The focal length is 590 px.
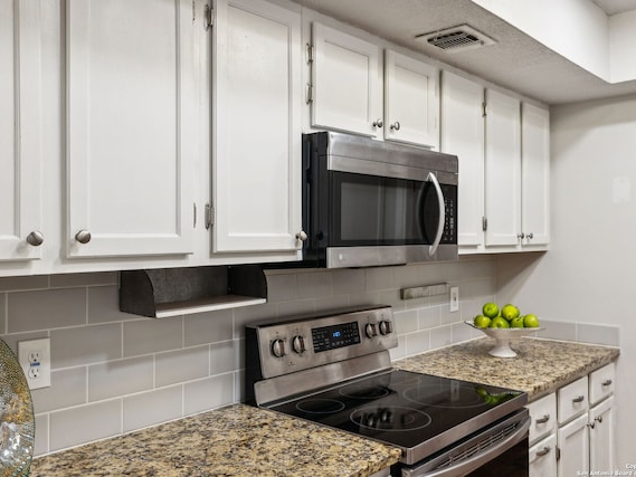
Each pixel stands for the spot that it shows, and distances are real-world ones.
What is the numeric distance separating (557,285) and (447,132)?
128cm

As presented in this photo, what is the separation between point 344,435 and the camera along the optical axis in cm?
160

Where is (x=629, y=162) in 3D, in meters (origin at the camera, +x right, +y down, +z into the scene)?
(1.52, -0.37, 2.85)

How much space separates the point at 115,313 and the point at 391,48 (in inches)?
49.8

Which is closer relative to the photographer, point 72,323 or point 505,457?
point 72,323

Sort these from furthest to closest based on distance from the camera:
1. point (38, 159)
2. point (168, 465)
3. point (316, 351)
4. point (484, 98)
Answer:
point (484, 98), point (316, 351), point (168, 465), point (38, 159)

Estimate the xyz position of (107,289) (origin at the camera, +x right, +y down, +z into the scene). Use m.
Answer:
(-0.56, 0.14, 1.57)

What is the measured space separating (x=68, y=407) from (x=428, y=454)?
940mm

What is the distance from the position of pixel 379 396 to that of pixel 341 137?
2.95ft

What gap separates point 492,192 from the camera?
8.47 feet

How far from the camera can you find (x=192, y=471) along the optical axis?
1.35 metres

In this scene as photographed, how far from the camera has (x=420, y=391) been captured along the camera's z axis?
2060 mm

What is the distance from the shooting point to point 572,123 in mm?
3024

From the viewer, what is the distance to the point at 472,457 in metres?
1.71

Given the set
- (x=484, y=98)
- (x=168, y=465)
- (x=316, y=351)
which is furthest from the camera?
(x=484, y=98)

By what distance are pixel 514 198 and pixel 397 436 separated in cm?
154

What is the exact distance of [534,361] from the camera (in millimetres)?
2569

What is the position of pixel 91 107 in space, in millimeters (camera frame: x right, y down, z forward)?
(-468, -270, 1205)

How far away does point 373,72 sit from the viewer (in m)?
1.95

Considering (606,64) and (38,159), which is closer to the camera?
(38,159)

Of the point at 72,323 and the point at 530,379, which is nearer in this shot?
the point at 72,323

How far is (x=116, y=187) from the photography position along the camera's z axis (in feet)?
4.10

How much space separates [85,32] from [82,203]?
1.15 feet
